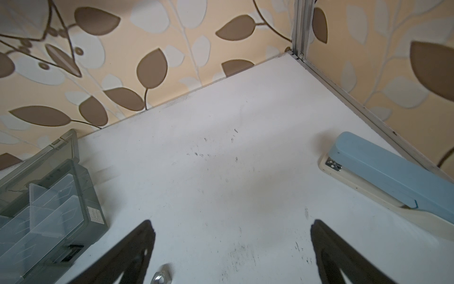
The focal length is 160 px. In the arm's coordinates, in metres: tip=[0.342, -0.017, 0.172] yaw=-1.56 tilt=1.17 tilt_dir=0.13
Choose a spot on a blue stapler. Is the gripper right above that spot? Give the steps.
Blue stapler: pixel (393, 176)
Going straight down, the gripper lands at: (261, 258)
Gap right in the picture ≈ 0.166 m
Gap up in the picture ≈ 0.066 m
Picture right, in the arm's axes = (cos(yaw), sin(yaw)) = (cos(-1.56), sin(-1.56)) = (0.011, -1.000)
Picture up, in the arm's axes = (-sin(yaw), cos(yaw)) = (1.000, 0.011)
Move = gap right × picture right + gap up × picture up = 0.166 × (0.011, -1.000) + 0.066 × (1.000, 0.011) = (0.068, -0.165) m
Goal = tip + move = (0.342, -0.017) + (0.068, -0.165) = (0.410, -0.182) m
Distance to move = √(0.068² + (-0.165)²) = 0.178 m
Lined up (within 0.02 m)? 0.178 ≥ 0.02, so no
